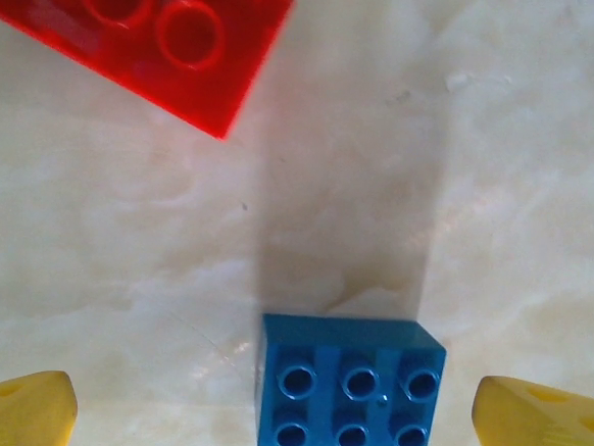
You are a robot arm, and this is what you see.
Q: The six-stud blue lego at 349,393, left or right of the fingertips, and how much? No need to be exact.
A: 2 cm to the right
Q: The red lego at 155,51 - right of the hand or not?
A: Nope
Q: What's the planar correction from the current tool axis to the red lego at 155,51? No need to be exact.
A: 2 cm to the left, 7 cm up
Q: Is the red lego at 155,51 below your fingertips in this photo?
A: Nope
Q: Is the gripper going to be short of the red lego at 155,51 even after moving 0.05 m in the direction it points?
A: Nope
